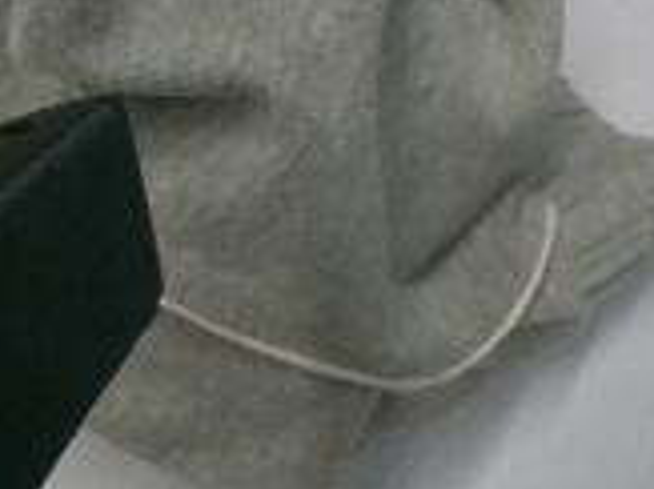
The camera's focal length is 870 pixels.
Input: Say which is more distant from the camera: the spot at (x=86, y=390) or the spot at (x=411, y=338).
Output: the spot at (x=411, y=338)
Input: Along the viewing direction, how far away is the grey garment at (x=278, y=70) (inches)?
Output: ~5.2 in
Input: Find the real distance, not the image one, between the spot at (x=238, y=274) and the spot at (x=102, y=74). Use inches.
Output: ~1.4 in
